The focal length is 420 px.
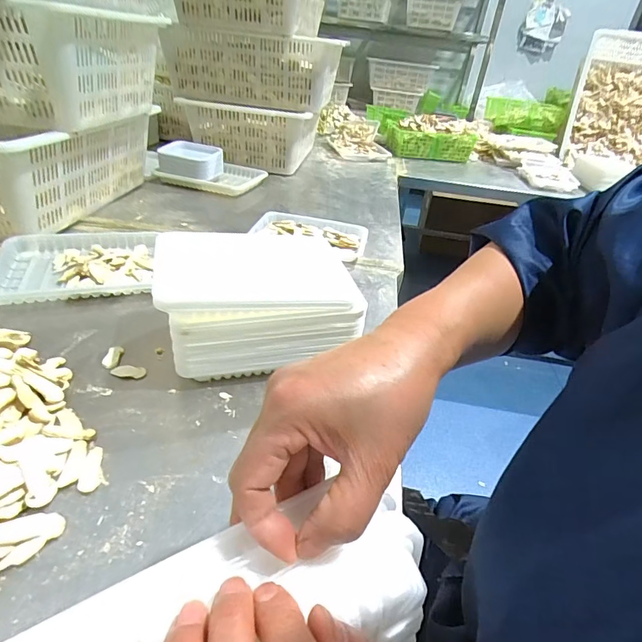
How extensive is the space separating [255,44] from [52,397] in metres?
1.154

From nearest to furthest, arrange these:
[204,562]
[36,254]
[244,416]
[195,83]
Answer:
[204,562] < [244,416] < [36,254] < [195,83]

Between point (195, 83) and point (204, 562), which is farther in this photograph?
point (195, 83)

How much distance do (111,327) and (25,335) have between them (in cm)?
10.6

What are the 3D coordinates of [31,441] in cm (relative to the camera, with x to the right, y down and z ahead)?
(-28.4, 11.8, 41.1)

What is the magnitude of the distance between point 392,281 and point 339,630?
66.2 centimetres

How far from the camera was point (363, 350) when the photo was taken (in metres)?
0.222

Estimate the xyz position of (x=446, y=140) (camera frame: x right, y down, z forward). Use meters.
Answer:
(0.519, -0.744, 1.730)

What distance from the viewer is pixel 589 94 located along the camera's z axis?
1921mm

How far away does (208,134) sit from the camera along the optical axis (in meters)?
1.339

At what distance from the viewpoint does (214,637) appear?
15.8 centimetres

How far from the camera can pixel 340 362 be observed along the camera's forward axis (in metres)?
0.216

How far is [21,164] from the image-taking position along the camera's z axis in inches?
27.58

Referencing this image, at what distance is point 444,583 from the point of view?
30.6 centimetres

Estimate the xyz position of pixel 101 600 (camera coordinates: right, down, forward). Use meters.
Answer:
(-0.098, 0.125, 0.187)

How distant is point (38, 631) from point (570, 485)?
23.2cm

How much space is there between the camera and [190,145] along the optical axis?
1.223 m

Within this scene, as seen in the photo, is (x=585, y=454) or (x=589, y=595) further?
(x=585, y=454)

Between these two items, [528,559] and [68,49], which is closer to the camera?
[528,559]

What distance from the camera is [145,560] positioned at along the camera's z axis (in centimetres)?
35.0

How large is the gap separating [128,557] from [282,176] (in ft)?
3.946

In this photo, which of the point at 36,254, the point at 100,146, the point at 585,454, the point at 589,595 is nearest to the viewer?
the point at 589,595

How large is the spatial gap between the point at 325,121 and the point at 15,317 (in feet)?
6.171
